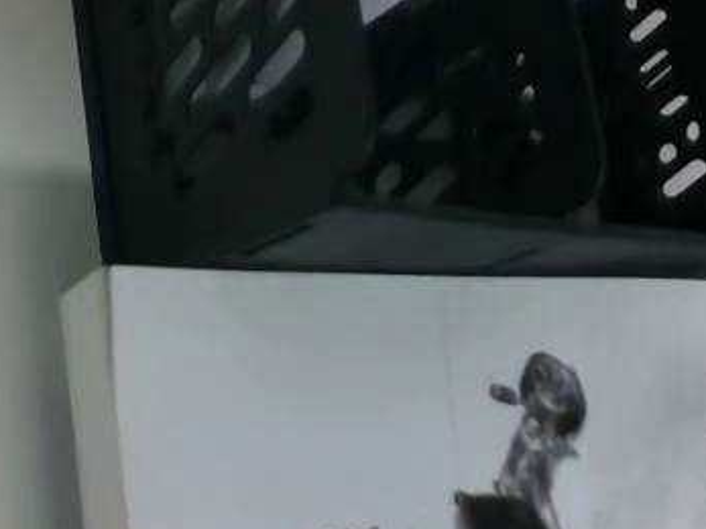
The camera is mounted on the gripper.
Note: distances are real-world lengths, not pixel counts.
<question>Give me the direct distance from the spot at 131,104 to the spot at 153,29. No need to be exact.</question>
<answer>~0.02 metres</answer>
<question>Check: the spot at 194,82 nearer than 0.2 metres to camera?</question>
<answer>no</answer>
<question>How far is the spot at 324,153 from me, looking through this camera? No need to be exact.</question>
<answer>It's roughly 0.26 metres from the lens.</answer>
